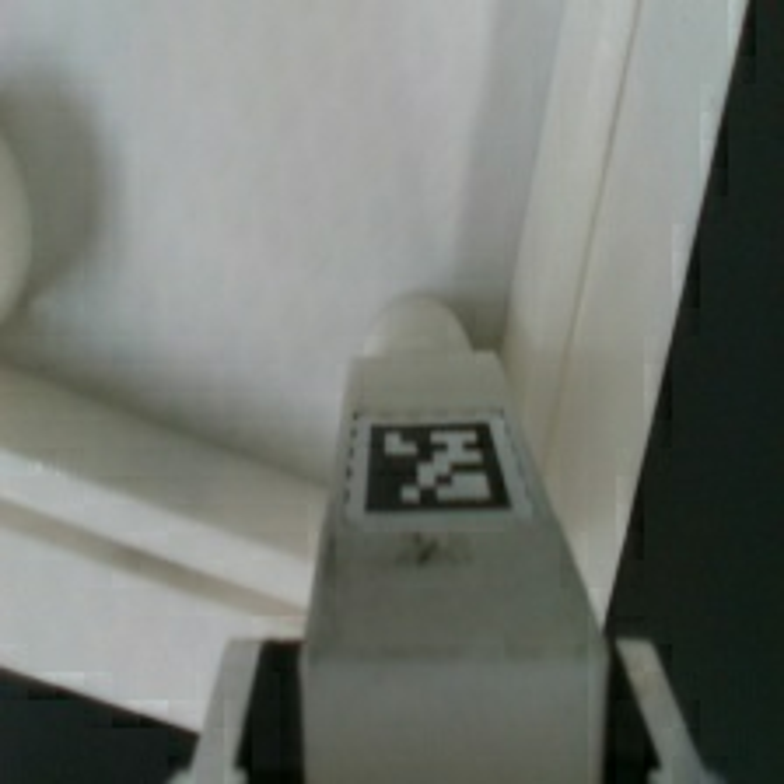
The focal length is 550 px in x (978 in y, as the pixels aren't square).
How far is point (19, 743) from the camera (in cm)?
15.8
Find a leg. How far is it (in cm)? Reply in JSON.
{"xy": [439, 526], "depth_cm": 7.2}
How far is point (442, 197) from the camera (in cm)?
13.4
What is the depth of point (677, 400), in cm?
14.9
